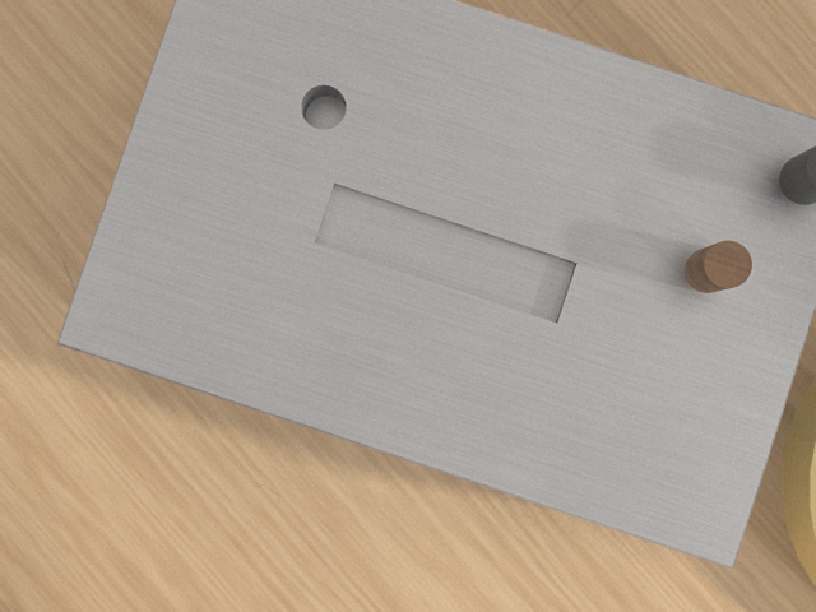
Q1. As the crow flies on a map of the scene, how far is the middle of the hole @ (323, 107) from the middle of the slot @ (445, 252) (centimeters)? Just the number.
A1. 4

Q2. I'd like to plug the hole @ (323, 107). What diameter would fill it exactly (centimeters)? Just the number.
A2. 1

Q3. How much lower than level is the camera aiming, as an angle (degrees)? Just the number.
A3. 87

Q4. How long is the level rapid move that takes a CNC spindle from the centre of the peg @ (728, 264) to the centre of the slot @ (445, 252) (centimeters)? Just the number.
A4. 6

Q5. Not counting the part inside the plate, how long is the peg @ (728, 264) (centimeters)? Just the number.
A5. 2

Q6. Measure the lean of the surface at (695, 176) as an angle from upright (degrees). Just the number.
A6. 90

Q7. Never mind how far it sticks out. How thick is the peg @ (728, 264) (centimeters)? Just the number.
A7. 1

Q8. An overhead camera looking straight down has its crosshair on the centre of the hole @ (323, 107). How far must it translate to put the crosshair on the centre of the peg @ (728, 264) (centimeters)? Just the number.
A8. 9

